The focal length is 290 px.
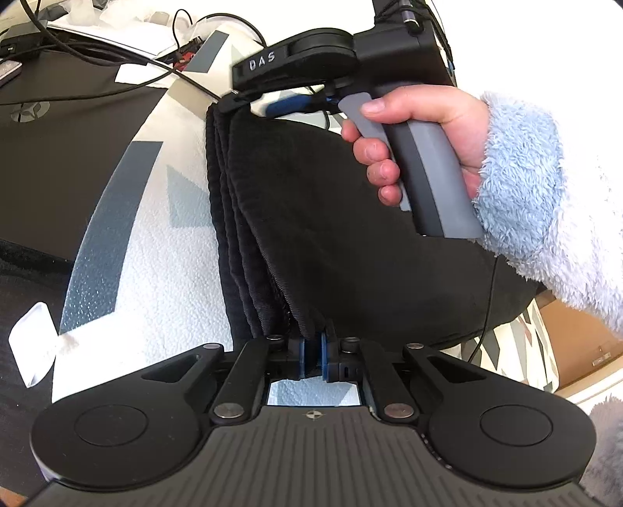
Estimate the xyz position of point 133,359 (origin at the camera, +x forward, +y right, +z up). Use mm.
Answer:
(118, -89, -49)

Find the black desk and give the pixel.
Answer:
[50, 176]

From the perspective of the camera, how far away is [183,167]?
0.626 feet

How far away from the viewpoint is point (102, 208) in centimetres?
13.9

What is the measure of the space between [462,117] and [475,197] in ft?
0.162

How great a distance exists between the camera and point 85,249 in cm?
12.3

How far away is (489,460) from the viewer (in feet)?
0.129

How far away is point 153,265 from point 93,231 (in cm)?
4.3

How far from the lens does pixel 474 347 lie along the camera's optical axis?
293 mm

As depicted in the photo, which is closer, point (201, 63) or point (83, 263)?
point (83, 263)

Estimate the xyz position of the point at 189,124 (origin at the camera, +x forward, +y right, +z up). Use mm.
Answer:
(216, -107, 117)

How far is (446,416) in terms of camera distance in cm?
5.6

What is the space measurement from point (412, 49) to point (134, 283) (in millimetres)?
190

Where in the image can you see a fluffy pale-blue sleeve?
(545, 211)

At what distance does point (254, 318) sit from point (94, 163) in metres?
0.151

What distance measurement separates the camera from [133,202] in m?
0.153

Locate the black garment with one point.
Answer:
(312,218)

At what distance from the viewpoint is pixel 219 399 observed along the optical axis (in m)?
0.065

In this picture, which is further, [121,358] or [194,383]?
[121,358]

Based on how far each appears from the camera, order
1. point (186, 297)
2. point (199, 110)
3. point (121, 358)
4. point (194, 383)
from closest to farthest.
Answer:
1. point (194, 383)
2. point (121, 358)
3. point (186, 297)
4. point (199, 110)
